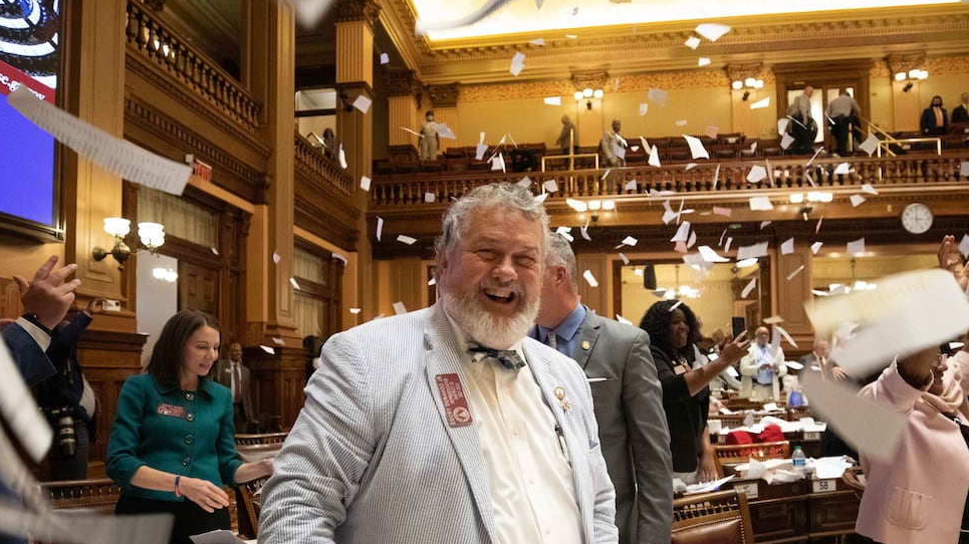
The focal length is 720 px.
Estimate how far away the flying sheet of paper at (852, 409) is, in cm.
55.9
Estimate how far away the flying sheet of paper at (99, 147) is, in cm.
34.2
